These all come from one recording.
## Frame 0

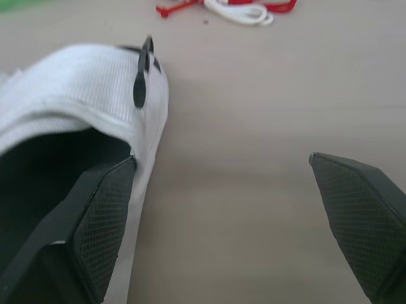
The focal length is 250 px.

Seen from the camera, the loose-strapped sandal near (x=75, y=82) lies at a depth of ten centimetres.
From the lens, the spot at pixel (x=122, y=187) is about eight centimetres away.
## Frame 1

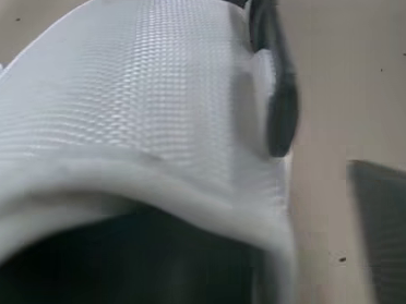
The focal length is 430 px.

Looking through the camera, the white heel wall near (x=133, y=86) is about nine centimetres away.
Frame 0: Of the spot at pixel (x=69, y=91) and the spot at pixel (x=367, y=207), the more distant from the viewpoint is the spot at pixel (x=69, y=91).
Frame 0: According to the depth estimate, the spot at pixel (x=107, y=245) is seven centimetres from the camera.
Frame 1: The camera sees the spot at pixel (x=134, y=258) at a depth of eight centimetres.
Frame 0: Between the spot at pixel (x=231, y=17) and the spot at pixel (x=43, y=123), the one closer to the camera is the spot at pixel (x=43, y=123).
